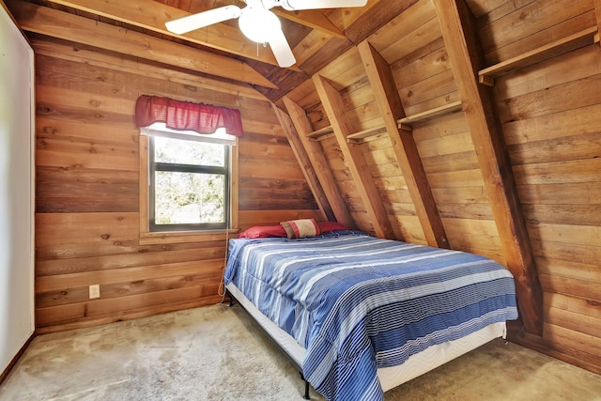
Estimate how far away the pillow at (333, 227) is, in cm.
333.3
